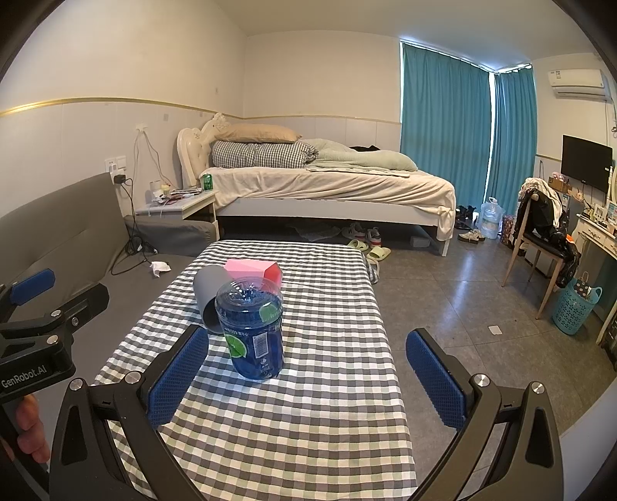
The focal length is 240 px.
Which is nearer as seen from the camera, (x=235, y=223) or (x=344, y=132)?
(x=235, y=223)

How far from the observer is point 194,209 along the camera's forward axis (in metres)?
1.31

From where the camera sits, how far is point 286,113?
266.9cm

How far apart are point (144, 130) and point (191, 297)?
142.1 centimetres

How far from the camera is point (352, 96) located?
252.5cm

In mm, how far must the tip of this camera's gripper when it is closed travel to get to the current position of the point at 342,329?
226

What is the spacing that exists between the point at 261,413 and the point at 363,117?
10.614 ft

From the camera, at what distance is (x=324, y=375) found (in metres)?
0.26

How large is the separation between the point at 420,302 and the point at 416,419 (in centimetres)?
73.8

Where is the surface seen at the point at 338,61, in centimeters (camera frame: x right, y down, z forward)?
(39.1, -260.6, 230.0)

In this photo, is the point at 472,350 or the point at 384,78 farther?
the point at 384,78

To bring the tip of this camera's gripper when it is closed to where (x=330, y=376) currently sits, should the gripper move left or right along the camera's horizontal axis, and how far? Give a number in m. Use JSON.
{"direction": "right", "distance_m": 0.024}

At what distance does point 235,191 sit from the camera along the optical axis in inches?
65.18

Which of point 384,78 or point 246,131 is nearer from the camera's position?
point 246,131

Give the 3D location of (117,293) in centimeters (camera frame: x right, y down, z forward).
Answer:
(-73.5, 13.1, 68.8)

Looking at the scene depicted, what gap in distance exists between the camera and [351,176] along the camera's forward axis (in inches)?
61.87

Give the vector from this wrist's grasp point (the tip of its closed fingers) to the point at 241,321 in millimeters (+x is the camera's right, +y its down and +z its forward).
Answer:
(-65, 23, 87)

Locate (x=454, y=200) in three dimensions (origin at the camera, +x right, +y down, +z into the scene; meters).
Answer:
(1.106, -0.449, 1.526)

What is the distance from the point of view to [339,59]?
7.513 ft

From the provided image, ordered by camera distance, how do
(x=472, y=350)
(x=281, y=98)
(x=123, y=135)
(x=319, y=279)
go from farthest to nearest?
(x=281, y=98) → (x=123, y=135) → (x=472, y=350) → (x=319, y=279)

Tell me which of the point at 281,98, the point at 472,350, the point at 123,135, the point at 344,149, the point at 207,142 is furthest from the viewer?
the point at 281,98

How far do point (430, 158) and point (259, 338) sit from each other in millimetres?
3423

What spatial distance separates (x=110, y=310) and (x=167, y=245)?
46.3cm

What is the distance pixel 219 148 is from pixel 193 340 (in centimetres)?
202.6

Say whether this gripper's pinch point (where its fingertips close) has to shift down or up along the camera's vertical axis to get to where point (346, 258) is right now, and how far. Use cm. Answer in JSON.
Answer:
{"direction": "up", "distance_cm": 3.7}

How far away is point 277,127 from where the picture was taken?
1.78 meters

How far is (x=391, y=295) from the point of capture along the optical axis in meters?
1.28
